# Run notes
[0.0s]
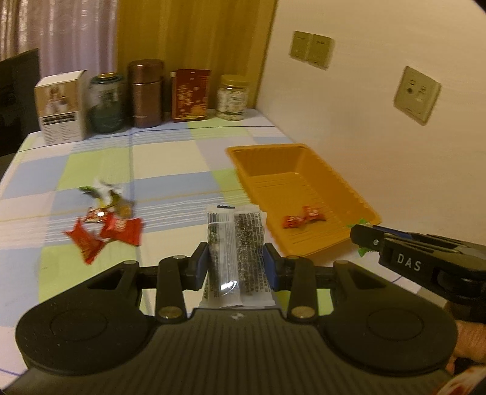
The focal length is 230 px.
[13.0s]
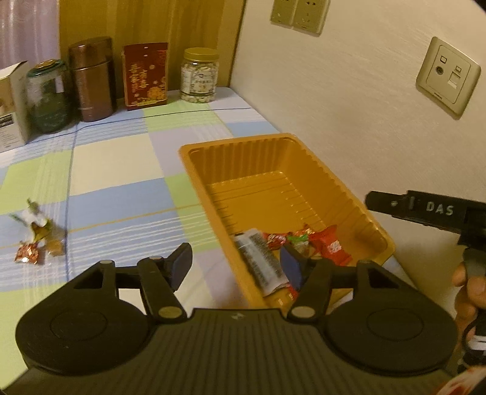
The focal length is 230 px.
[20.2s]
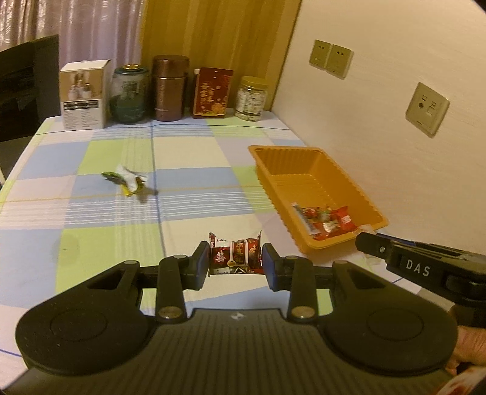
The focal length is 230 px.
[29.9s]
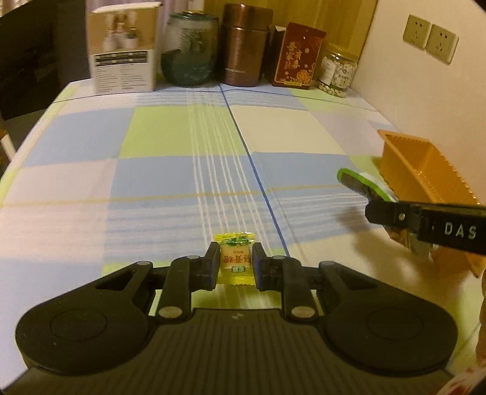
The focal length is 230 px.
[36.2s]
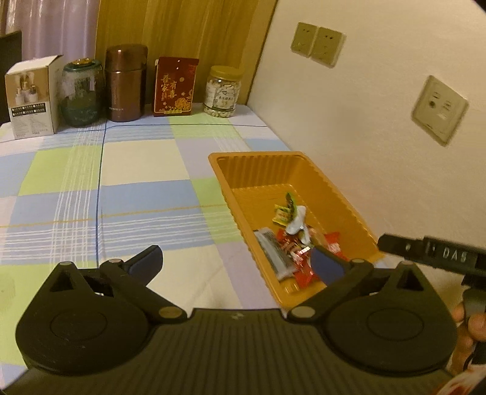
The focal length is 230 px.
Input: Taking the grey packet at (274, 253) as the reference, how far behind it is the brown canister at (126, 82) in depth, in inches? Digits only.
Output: 6.1
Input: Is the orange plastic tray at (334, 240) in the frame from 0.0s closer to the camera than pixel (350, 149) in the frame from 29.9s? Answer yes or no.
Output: Yes
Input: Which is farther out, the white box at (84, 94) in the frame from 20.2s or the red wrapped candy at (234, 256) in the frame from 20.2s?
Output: white box
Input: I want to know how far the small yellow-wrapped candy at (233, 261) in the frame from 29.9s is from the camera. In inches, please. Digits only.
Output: 5.8
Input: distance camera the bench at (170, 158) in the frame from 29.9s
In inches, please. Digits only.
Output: 11.1
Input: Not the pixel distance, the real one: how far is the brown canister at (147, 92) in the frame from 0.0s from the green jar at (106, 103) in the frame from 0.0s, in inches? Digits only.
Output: 4.6
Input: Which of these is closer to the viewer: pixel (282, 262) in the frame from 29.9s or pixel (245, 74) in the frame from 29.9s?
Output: pixel (282, 262) in the frame from 29.9s
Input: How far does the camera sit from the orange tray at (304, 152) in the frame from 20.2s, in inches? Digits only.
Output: 20.8
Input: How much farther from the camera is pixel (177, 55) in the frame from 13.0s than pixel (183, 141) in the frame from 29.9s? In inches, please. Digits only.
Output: 8.7
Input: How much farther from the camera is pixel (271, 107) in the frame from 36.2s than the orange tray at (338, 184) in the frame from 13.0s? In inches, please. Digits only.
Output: 13.0
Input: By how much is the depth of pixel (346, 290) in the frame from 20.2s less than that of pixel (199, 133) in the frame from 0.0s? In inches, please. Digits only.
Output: 21.7
